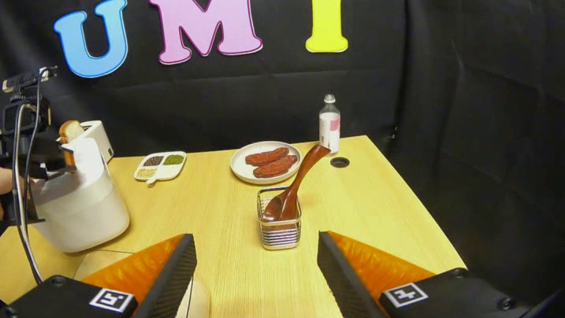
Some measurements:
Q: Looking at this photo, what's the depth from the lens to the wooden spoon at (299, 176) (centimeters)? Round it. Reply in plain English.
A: The wooden spoon at (299, 176) has a depth from the camera of 44 cm.
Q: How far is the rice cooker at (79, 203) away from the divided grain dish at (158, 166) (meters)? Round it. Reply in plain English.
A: The distance of the rice cooker at (79, 203) from the divided grain dish at (158, 166) is about 0.38 m.
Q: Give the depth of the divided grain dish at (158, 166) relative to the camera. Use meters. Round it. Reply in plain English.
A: The distance between the lens and the divided grain dish at (158, 166) is 0.73 m.
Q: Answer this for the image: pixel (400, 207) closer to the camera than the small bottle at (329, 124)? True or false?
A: true
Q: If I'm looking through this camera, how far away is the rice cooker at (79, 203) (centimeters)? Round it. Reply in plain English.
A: From the lens, the rice cooker at (79, 203) is about 35 cm away.
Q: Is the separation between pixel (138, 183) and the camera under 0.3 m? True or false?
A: false
